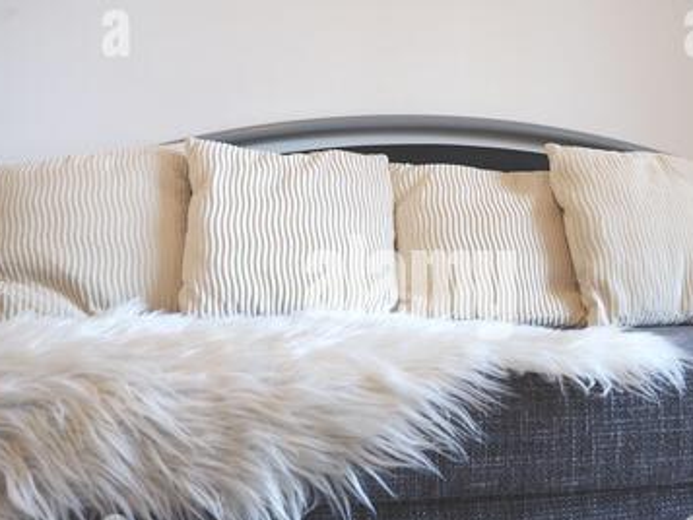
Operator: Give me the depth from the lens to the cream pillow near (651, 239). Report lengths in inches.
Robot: Roughly 61.3 inches.
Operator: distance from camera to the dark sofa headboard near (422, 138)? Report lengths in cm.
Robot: About 180.4 centimetres from the camera.
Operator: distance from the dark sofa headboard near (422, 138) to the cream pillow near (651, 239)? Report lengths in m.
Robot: Around 0.556 metres, point to point.
